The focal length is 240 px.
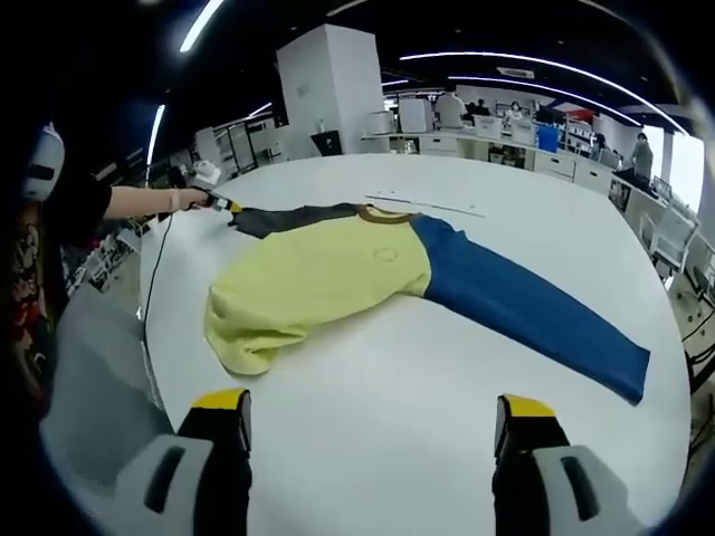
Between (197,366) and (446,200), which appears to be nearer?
(197,366)

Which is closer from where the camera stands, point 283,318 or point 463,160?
point 283,318

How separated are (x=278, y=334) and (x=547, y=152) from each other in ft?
7.593

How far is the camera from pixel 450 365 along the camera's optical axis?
0.190m

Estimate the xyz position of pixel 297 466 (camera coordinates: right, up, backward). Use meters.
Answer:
(-0.054, -0.139, -0.135)

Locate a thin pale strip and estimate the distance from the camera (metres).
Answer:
[430,206], 0.466 metres

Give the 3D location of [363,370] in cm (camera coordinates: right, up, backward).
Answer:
(-0.4, -7.6, -20.1)

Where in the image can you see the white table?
(425, 447)

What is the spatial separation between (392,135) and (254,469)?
8.941 ft

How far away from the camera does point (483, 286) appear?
0.254 meters

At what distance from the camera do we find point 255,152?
4848 millimetres

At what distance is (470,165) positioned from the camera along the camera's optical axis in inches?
29.64

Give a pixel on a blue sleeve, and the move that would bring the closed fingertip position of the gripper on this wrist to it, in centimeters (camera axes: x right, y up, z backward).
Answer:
[525,307], offset (16.4, 3.0, -9.3)

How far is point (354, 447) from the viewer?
14.7 cm

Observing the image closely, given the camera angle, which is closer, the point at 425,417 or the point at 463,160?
the point at 425,417

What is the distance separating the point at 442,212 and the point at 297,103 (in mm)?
3259

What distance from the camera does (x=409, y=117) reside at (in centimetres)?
199.4

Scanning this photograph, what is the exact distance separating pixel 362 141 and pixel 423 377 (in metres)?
3.078

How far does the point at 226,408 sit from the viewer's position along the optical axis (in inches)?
3.01

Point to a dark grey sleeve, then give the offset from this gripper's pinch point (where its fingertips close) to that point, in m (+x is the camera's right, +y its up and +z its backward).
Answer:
(293, 219), offset (-0.183, 0.204, -0.378)

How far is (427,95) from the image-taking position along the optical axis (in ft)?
13.579
